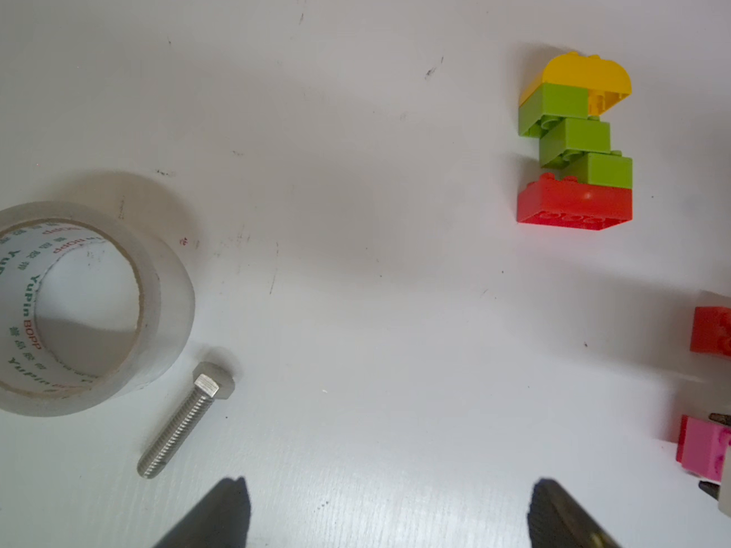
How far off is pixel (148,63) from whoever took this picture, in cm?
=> 24.6 centimetres
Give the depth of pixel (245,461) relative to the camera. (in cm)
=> 22.7 centimetres
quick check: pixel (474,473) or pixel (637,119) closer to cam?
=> Pixel (474,473)
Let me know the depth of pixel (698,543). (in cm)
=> 24.5 centimetres
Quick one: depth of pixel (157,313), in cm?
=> 19.0 centimetres
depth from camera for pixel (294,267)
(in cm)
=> 24.1 centimetres
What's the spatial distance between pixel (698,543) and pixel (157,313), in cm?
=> 38.1 centimetres
